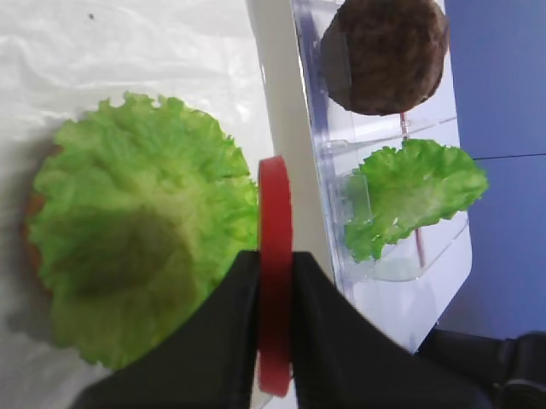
Q: What is the depth separation between the point at column 256, row 308 and the point at column 410, row 256, the farther of the two in inches? Round it.
A: 14
Q: Please tell me the depth of the point at column 306, row 372 as seen from the camera. Measure in inches. Round it.
A: 3
Q: Under 7 in from the camera, the point at column 409, row 292?
A: No
Q: How much distance lies between the point at column 511, row 234 and the point at column 410, row 256, point to point in inches? Round it.
A: 20
Q: Determine whether the point at column 511, row 234 is positioned at a distance of less than 10 in from the camera.
A: No
Q: Please compute the straight-line distance between the point at column 306, row 372 and the point at column 409, row 292. Measure in inches. Round it.
A: 16
